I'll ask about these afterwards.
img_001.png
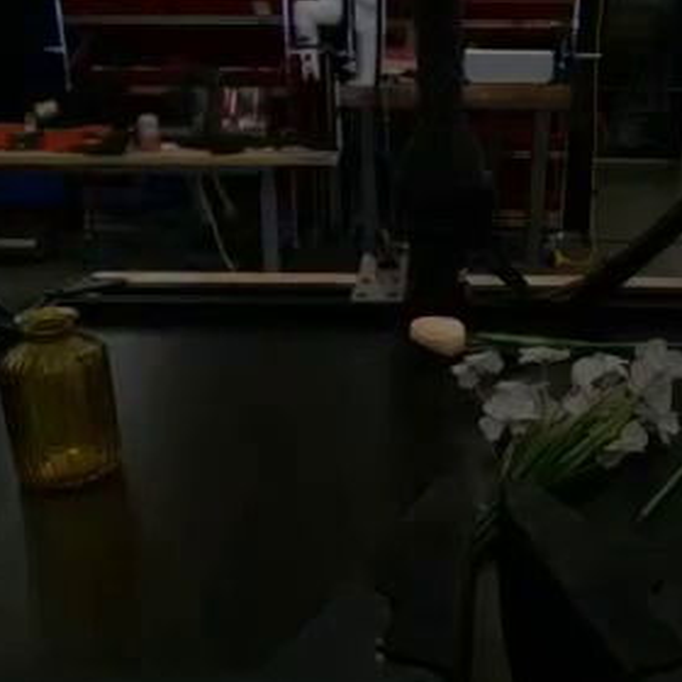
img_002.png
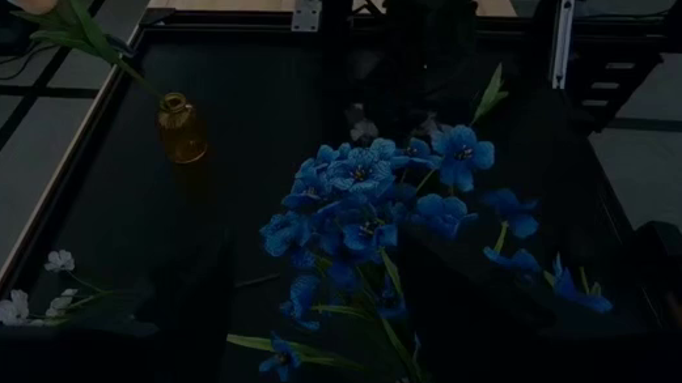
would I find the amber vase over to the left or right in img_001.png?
left
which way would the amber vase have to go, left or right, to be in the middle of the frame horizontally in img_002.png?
right
